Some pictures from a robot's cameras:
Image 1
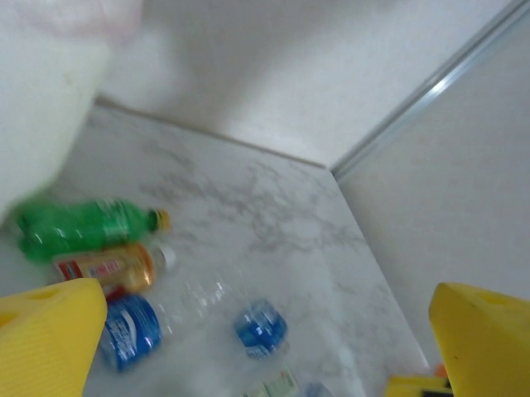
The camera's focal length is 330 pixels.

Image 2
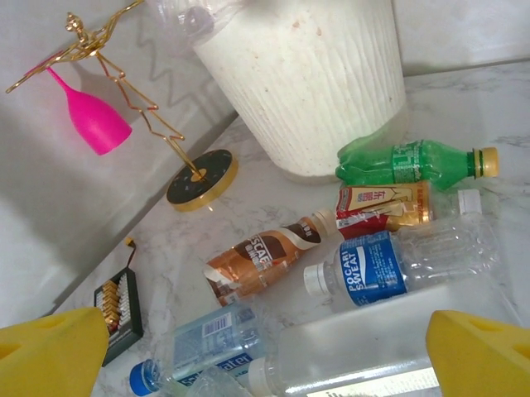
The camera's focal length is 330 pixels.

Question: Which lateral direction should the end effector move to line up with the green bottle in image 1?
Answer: left

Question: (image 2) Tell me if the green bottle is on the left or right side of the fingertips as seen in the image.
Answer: right

